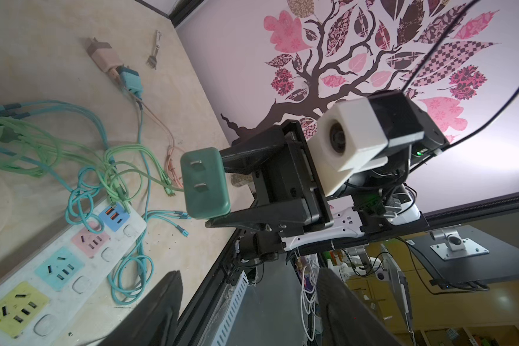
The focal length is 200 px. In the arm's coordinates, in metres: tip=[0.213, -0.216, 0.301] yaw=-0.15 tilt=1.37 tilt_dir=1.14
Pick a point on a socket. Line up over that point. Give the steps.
Socket: at (57, 271)
Spot straight below the gripper: (34, 333)
Gap right in the picture ≈ -0.011 m (measured in the arm's xy plane; from this camera angle, the point appears right of the landing spot)
Gap up in the picture ≈ 0.052 m
Picture right, in the arm's axes = (cos(yaw), sin(yaw)) = (cos(-0.15), sin(-0.15)) = (0.989, -0.149)
Picture up, in the arm's axes = (-sin(yaw), cos(yaw)) = (0.149, 0.989)
Move = gap right * picture right + gap up * picture up = -0.011 * (0.989, -0.149) + 0.052 * (0.149, 0.989) = (-0.003, 0.053) m
Target = tip + move = (0.213, -0.216) + (-0.003, 0.053) = (0.210, -0.163) m
Length of the move = sqrt((-0.003)^2 + 0.053^2) = 0.053 m
Lined up before the move (within 0.02 m)? 0.053 >= 0.02, so no
